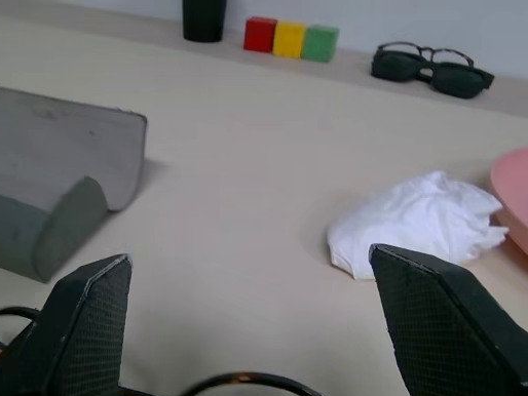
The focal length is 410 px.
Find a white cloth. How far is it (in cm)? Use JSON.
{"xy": [436, 214], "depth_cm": 19.8}
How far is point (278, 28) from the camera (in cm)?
58.2
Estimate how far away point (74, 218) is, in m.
0.199
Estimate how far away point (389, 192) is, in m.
0.209
